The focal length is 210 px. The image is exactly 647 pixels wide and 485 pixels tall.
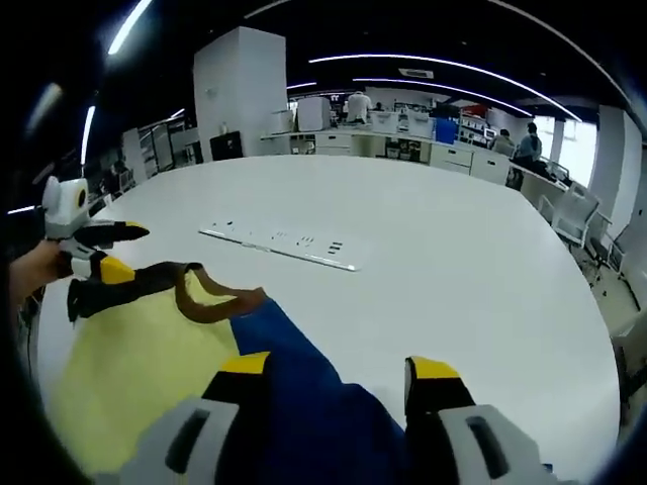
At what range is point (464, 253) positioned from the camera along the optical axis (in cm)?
26.1

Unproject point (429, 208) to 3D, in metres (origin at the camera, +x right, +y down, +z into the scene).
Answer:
(0.181, -0.095, 0.371)

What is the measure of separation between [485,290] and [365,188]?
0.336 metres

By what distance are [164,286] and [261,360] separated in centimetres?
22.3

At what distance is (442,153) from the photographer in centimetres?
156.7

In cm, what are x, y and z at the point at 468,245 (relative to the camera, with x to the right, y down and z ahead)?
(20.2, -2.0, 27.5)

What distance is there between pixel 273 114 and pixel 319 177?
2.097m

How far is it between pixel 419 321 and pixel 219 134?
117.90 inches

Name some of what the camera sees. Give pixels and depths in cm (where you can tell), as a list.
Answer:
- blue panel (303, 399): 12.4 cm
- yellow panel (142, 344)
- strip (278, 243): 29.0 cm

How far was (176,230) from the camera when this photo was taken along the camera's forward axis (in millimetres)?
346

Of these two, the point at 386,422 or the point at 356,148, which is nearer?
the point at 386,422

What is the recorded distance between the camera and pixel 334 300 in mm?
207

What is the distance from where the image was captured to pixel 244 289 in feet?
0.694

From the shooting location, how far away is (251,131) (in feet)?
7.152

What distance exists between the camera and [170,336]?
15.8 cm

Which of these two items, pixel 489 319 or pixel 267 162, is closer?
pixel 489 319

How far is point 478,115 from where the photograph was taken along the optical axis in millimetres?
3591
